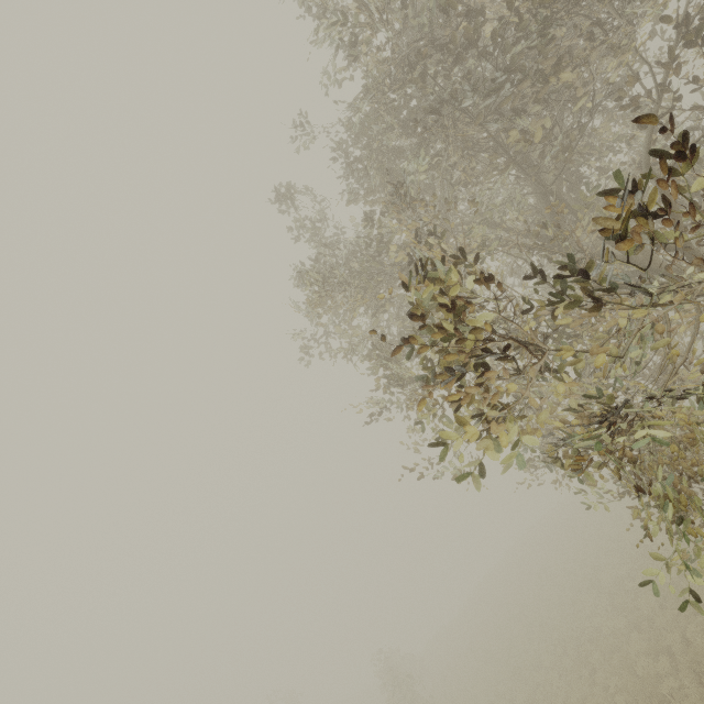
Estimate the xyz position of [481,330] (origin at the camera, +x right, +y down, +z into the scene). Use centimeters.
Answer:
(100, -17, 273)

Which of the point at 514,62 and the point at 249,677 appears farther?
the point at 249,677

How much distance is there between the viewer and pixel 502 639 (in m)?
22.7

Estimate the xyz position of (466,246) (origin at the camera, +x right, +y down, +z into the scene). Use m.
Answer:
(1.55, -1.42, 4.75)

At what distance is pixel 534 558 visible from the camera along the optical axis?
31703 millimetres

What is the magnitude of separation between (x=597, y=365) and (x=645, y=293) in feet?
2.16

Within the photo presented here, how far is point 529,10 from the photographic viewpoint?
15.0 feet

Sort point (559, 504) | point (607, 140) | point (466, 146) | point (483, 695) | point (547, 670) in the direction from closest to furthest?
point (466, 146), point (607, 140), point (547, 670), point (483, 695), point (559, 504)

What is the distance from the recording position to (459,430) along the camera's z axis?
442 cm

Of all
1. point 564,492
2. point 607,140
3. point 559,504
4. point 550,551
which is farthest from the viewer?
point 564,492

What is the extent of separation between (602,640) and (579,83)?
60.9 ft

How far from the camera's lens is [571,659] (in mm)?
14984

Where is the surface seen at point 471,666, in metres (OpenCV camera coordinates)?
(7.64, 20.10, 22.53)

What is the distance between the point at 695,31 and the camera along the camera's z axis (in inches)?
174

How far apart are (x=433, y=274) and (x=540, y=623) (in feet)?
76.2

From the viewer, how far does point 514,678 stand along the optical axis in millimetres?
17109

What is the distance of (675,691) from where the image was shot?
31.2 feet

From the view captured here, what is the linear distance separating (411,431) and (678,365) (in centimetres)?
429

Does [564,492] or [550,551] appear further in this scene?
[564,492]

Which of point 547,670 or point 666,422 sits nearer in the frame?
point 666,422
